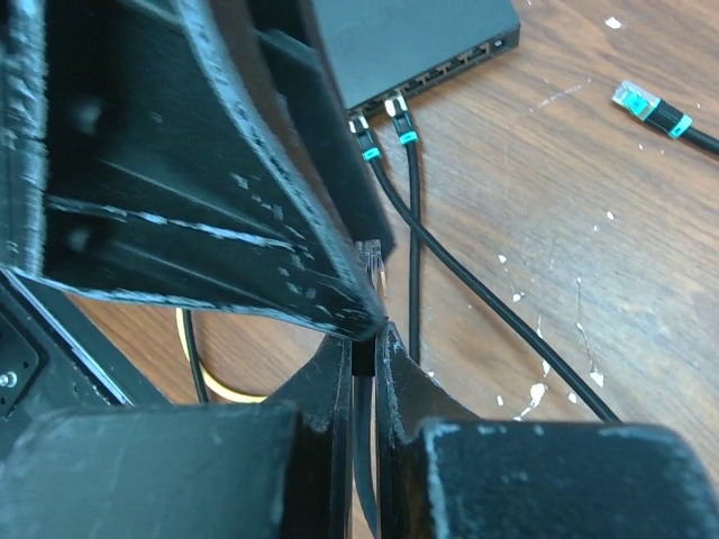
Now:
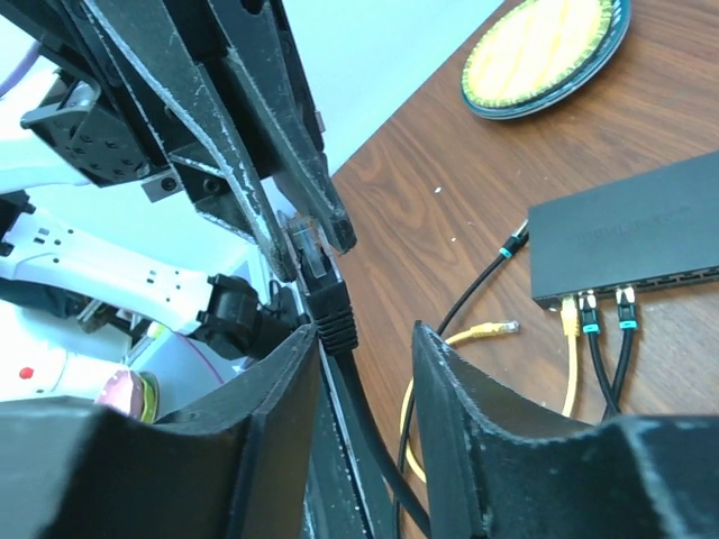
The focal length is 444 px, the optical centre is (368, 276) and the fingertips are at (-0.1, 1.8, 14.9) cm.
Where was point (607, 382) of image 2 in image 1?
[406, 208]
